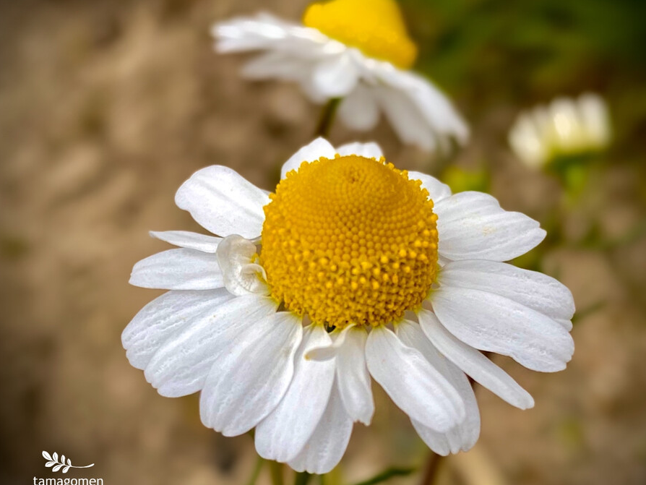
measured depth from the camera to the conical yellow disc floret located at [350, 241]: 5 centimeters
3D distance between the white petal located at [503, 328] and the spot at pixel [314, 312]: 1 centimeter
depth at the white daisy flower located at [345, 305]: 5 centimeters
